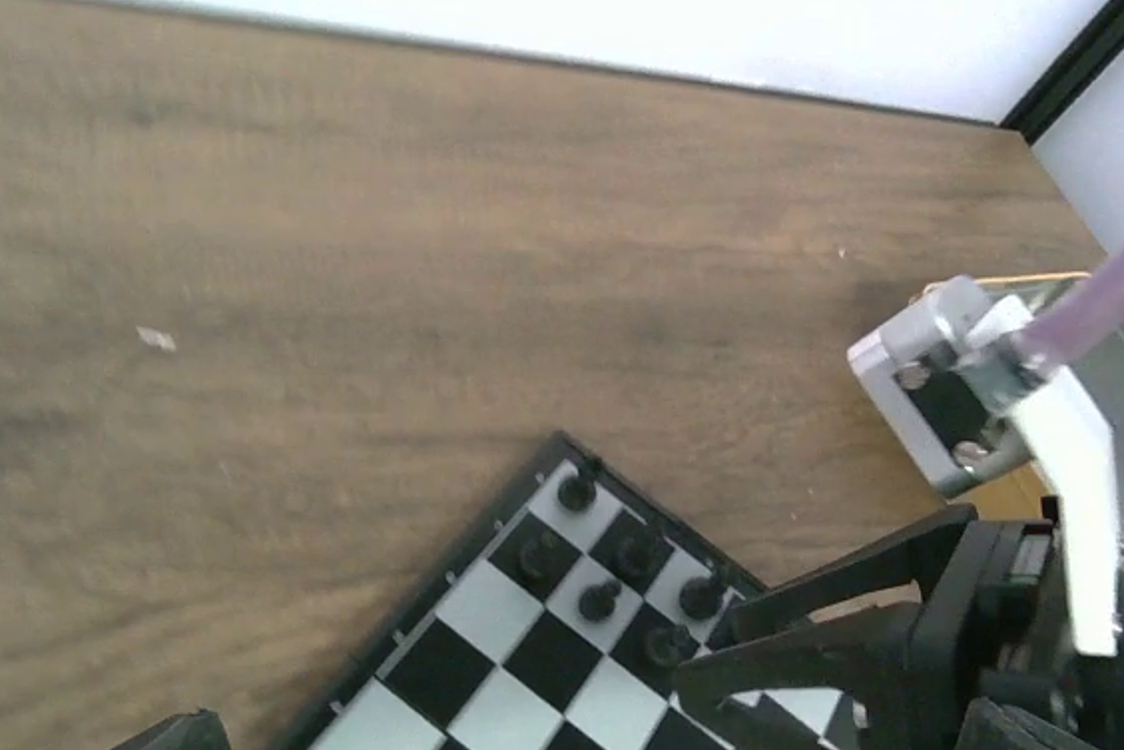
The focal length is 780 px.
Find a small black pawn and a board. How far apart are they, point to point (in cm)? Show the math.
Small black pawn: at (574, 493), depth: about 34.2 cm
Board: at (505, 745), depth: about 28.6 cm
Gap in the image plane: about 9.4 cm
Depth gap = 34.2 - 28.6 = 5.6 cm
Total distance = sqrt(gap in the image plane^2 + depth gap^2) = sqrt(9.4^2 + 5.6^2) = 10.9 cm
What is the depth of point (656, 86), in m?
0.57
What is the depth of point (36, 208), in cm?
35.4
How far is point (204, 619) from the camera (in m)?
0.29
